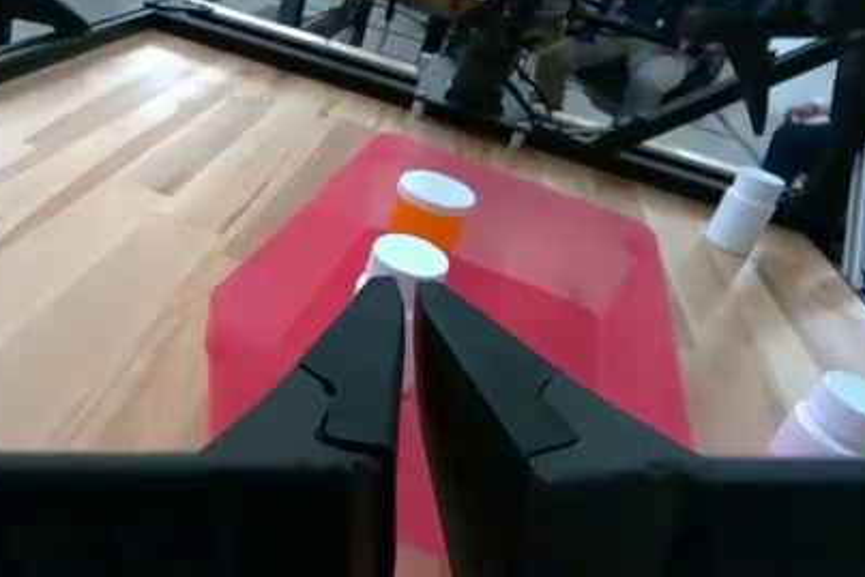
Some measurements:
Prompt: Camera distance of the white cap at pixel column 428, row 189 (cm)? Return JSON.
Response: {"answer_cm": 39.6}

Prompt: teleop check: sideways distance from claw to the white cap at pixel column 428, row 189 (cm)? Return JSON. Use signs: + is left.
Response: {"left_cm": -3.2}

